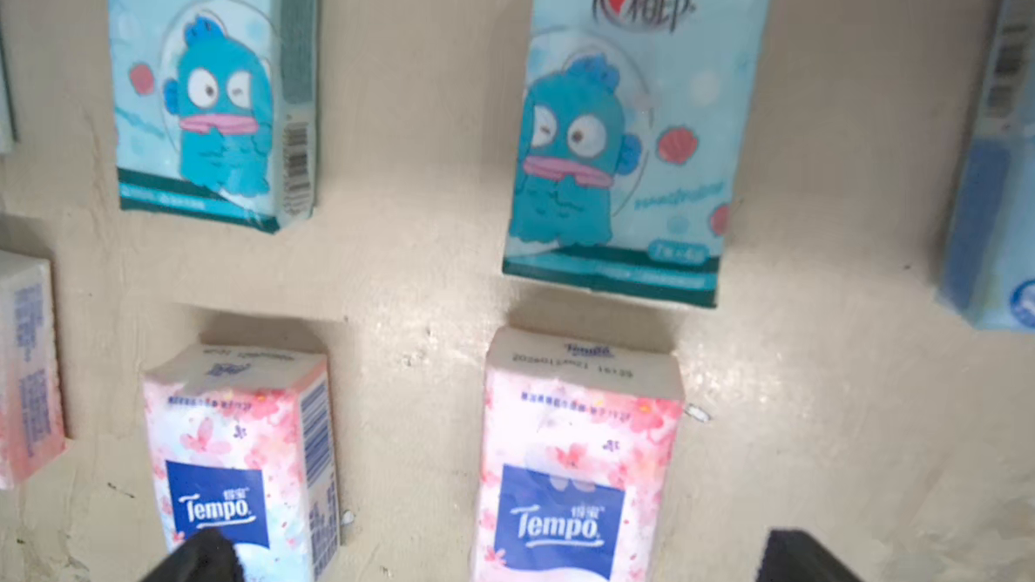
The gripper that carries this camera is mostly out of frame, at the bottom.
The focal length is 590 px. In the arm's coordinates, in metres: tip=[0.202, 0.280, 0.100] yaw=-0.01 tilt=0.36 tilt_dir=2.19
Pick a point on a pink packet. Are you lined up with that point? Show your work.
Pink packet: at (581, 404)
Where the gripper would land: (553, 395)
Error right in the image ≈ 0.007 m
Error up in the image ≈ -0.002 m
Image right, in the arm's axes = (cos(yaw), sin(yaw)) = (cos(-0.01), sin(-0.01)) = (1.000, -0.010)
Image up, in the arm's axes = (-sin(yaw), cos(yaw)) = (0.010, 1.000)
Move = error right × image right + error up × image up = 0.007 × (1.000, -0.010) + (-0.002) × (0.010, 1.000) = (0.007, -0.002) m
Target = tip + move = (0.202, 0.280) + (0.007, -0.002) = (0.209, 0.278) m
Distance to move = √(0.007² + (-0.002)²) = 0.007 m
Lined up (within 0.02 m)? 0.007 < 0.02, so yes
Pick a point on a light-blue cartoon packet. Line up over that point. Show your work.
Light-blue cartoon packet: at (645, 37)
Where the gripper would land: (553, 395)
Error right in the image ≈ 0.019 m
Error up in the image ≈ 0.083 m
Image right, in the arm's axes = (cos(yaw), sin(yaw)) = (cos(-0.01), sin(-0.01)) = (1.000, -0.010)
Image up, in the arm's axes = (-sin(yaw), cos(yaw)) = (0.010, 1.000)
Move = error right × image right + error up × image up = 0.019 × (1.000, -0.010) + 0.083 × (0.010, 1.000) = (0.020, 0.083) m
Target = tip + move = (0.202, 0.280) + (0.020, 0.083) = (0.222, 0.363) m
Distance to move = √(0.020² + 0.083²) = 0.085 m
Lined up to begin with (within 0.02 m)? 0.085 ≥ 0.02, so no
